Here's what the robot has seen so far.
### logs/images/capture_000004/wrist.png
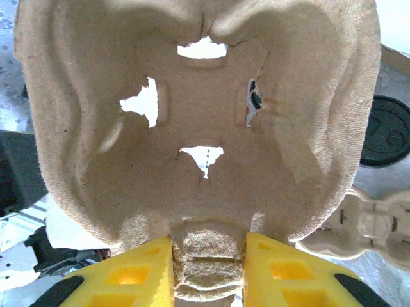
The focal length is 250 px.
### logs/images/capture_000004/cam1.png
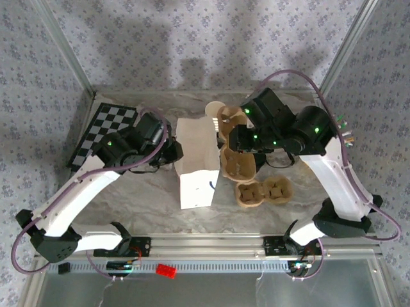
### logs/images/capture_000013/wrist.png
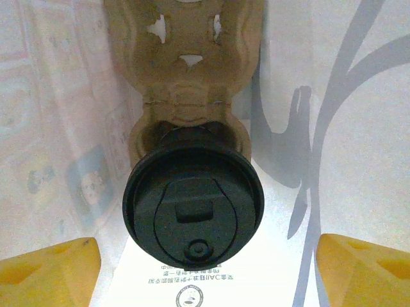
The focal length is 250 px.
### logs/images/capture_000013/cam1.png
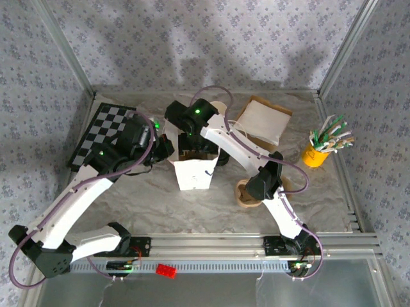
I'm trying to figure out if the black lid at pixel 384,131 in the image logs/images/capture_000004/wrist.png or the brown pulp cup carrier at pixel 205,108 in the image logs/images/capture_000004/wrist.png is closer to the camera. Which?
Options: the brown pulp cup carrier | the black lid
the brown pulp cup carrier
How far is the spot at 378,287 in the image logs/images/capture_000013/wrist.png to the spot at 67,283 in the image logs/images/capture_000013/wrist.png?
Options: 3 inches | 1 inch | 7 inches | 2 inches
3 inches
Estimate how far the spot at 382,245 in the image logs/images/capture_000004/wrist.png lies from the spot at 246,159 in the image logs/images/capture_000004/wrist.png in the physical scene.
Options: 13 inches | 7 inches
13 inches
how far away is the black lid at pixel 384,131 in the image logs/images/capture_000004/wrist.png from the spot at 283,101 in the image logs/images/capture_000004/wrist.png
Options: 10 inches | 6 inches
10 inches
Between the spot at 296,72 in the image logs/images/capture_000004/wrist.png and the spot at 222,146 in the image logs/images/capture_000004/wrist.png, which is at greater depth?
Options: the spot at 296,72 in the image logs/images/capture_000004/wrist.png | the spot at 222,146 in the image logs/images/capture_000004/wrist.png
the spot at 222,146 in the image logs/images/capture_000004/wrist.png
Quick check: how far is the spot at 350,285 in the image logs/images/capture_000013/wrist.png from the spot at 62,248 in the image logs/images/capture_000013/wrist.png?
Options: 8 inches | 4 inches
4 inches
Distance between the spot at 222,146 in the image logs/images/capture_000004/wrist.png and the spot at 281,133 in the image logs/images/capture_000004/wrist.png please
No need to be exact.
1 inch
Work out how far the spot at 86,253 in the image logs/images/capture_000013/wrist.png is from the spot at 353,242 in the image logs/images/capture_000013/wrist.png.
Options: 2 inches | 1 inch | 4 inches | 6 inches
4 inches
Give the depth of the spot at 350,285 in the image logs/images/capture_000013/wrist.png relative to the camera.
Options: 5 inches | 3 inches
3 inches
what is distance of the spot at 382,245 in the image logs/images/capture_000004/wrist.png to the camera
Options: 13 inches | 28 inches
13 inches
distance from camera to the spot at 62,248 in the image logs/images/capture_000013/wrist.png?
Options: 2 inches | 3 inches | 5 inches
3 inches
